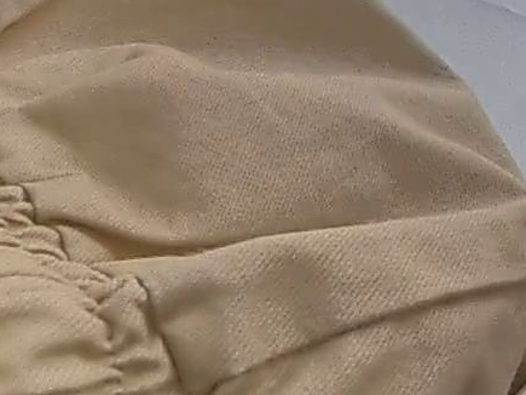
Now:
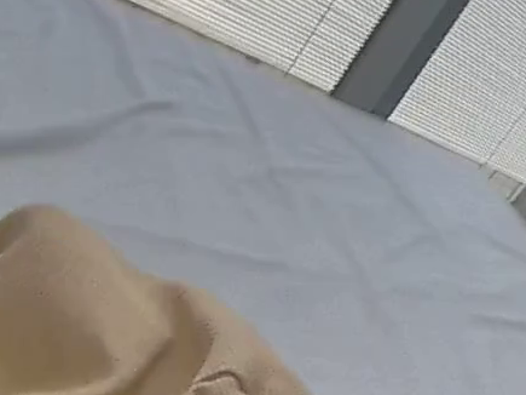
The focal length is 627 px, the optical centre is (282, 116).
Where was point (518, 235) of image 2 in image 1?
out of view
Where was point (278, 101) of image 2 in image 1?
out of view
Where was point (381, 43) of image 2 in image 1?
out of view
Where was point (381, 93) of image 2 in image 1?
out of view
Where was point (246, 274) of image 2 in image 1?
out of view
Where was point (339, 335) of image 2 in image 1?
out of view
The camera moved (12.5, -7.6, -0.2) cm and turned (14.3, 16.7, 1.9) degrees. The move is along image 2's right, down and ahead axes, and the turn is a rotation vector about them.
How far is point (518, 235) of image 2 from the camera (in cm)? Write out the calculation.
In image 1: out of view, so can't triangulate
Depth ≈ 134.8 cm
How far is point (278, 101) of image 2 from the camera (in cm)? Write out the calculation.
In image 1: out of view, so can't triangulate
Depth ≈ 116.8 cm
